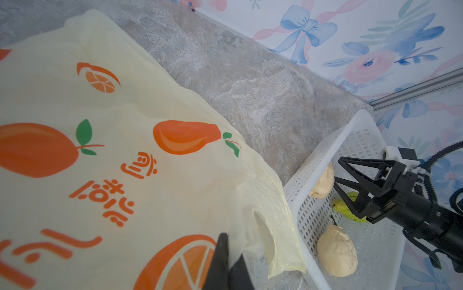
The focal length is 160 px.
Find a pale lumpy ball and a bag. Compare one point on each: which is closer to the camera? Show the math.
Pale lumpy ball: pixel (336, 253), depth ≈ 31.3 cm
Bag: pixel (132, 174), depth ≈ 21.2 cm
Depths: 21.2 < 31.3
Answer: bag
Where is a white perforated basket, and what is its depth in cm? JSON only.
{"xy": [378, 240], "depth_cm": 35.9}
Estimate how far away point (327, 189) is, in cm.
34.9
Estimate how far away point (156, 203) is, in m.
0.21
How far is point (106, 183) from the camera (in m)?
0.20
